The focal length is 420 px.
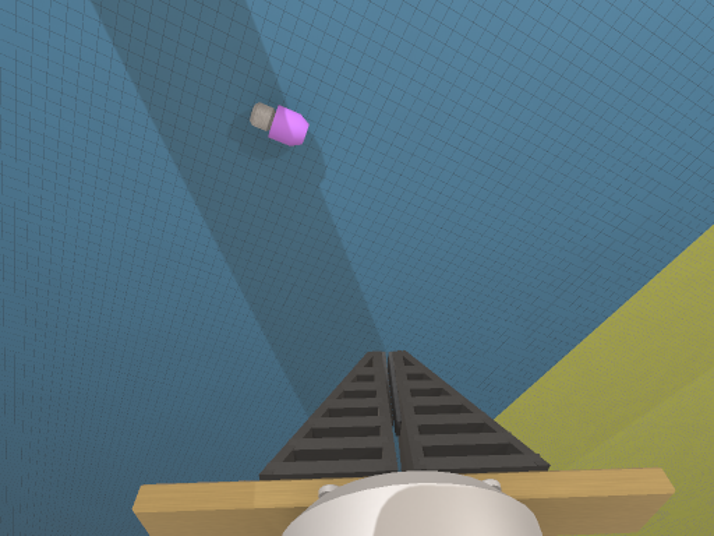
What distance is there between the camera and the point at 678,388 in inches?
69.75

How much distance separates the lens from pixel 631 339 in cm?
158.3

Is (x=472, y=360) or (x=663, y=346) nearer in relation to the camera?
(x=472, y=360)

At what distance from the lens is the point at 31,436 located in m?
0.495

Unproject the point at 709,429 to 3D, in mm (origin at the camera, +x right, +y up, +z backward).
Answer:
(1654, -756, -1964)

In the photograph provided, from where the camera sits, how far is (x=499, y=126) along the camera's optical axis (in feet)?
0.953

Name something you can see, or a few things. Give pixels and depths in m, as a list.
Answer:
- plug (279, 123): 0.265 m

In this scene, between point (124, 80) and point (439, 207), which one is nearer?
point (124, 80)

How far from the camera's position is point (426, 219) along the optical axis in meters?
0.334

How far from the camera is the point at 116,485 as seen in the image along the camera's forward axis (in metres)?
0.568

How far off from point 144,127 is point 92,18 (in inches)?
2.55

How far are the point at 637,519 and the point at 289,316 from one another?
320mm

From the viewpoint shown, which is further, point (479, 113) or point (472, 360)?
point (472, 360)

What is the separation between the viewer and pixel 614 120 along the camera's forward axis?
29.0 centimetres

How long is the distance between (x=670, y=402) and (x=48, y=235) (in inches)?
90.02

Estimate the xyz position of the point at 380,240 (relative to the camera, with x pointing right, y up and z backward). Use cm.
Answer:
(1.9, 2.2, -34.4)

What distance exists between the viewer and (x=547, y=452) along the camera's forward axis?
80.74 inches

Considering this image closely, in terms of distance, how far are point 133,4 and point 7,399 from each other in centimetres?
44.0
